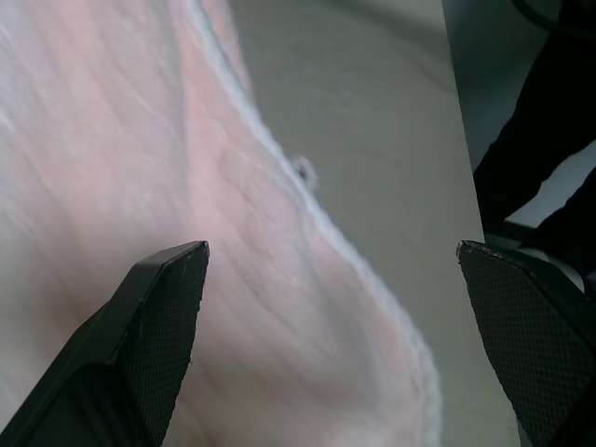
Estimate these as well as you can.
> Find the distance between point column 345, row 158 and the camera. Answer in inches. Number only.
8.9
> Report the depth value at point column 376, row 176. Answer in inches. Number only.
8.7
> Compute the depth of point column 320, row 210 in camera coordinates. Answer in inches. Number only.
7.6
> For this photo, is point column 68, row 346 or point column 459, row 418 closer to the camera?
point column 68, row 346
